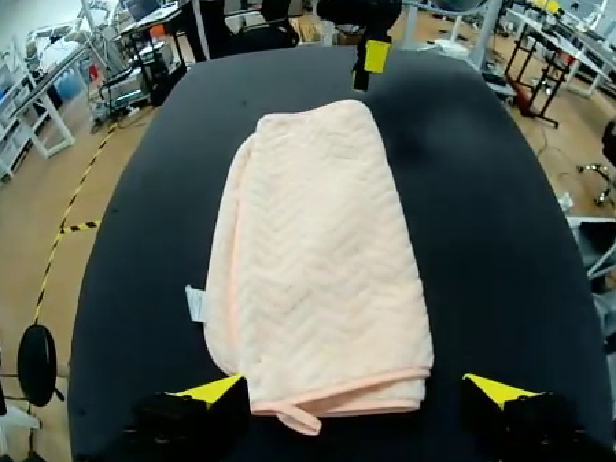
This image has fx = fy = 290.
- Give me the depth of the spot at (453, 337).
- The camera is 23.2 cm from the spot at (453, 337).
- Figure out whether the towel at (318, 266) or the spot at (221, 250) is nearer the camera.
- It's the towel at (318, 266).
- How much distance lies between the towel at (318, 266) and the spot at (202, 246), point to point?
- About 14.0 cm.
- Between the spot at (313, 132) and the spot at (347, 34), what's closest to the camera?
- That's the spot at (313, 132).
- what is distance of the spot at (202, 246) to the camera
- I'd say 30.5 cm.
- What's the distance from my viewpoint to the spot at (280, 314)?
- About 22.6 cm.
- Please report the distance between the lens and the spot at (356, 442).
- Approximately 19.2 cm.
